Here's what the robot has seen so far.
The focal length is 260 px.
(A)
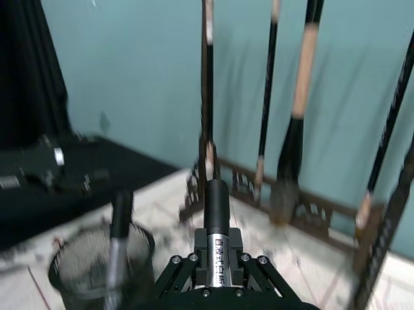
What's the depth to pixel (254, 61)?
The picture puts pixel (254, 61) at a depth of 0.429 m.
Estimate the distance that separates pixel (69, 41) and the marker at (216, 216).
The real-world distance between pixel (69, 41) and the marker at (216, 216) is approximately 0.754 m.
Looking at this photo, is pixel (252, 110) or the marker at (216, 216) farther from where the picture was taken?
In terms of distance to the camera, between pixel (252, 110) and the marker at (216, 216) the larger belongs to pixel (252, 110).
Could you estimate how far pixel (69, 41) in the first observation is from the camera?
From where the picture was taken, pixel (69, 41) in the first observation is about 0.698 m away.
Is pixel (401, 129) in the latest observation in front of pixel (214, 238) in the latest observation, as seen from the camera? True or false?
False
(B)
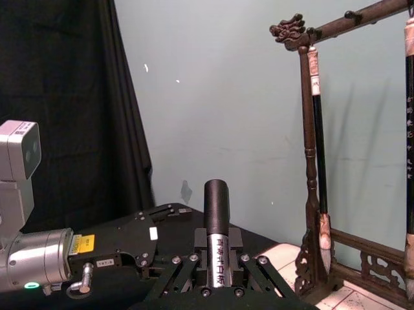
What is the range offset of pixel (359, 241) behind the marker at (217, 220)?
Behind the marker at (217, 220), at a greater camera distance, sits pixel (359, 241), by 0.132 m.
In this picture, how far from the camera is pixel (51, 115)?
From the viewpoint of this photo, pixel (51, 115) is 0.749 m away.
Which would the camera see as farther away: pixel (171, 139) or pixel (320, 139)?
From the camera's viewpoint, the farther of pixel (171, 139) and pixel (320, 139) is pixel (171, 139).
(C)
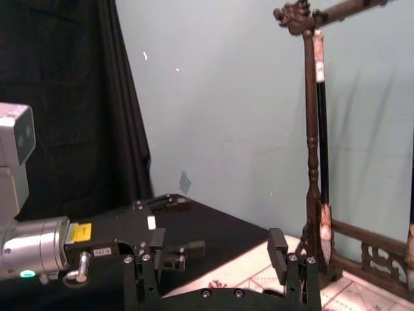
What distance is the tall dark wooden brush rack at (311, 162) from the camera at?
The z-distance from the camera to the tall dark wooden brush rack at (311, 162) is 0.313 m.
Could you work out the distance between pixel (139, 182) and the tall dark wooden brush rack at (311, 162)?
The straight-line distance between pixel (139, 182) and the tall dark wooden brush rack at (311, 162) is 0.678 m.
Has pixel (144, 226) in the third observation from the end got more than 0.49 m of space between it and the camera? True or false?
False
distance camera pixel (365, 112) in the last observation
The estimated depth of pixel (365, 112) in the last observation from the camera is 0.370 m.
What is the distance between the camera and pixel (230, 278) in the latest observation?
Along the camera's viewing axis, pixel (230, 278) in the latest observation is 0.387 m out.
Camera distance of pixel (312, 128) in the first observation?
The camera sees pixel (312, 128) in the first observation at a depth of 0.393 m.
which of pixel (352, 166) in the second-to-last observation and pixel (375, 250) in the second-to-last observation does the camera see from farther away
Depth comparison of pixel (352, 166) in the second-to-last observation and pixel (375, 250) in the second-to-last observation: the farther is pixel (352, 166) in the second-to-last observation.
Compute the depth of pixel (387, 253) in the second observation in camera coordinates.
The distance between the lens and pixel (387, 253) in the second observation is 0.265 m.
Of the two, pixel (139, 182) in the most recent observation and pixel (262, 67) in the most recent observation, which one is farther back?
Between pixel (139, 182) in the most recent observation and pixel (262, 67) in the most recent observation, the object deeper in the scene is pixel (139, 182) in the most recent observation.
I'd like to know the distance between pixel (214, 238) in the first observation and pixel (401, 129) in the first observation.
Straight-line distance, pixel (214, 238) in the first observation to pixel (401, 129) in the first observation: 0.301 m.
